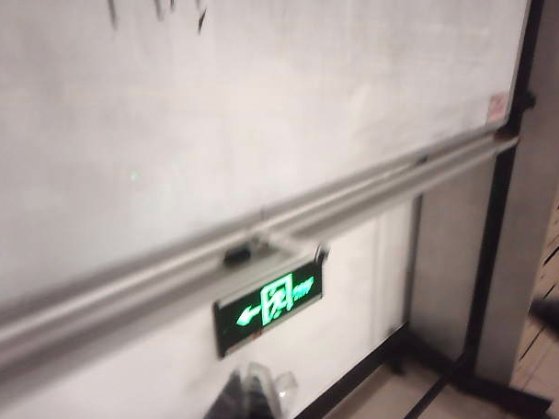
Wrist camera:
[INFO] sideways alignment to the whiteboard at x=139, y=132 (cm; positive means right): -13.0
[INFO] the whiteboard at x=139, y=132 along-axis offset from the jaw tips (cm): 32.2
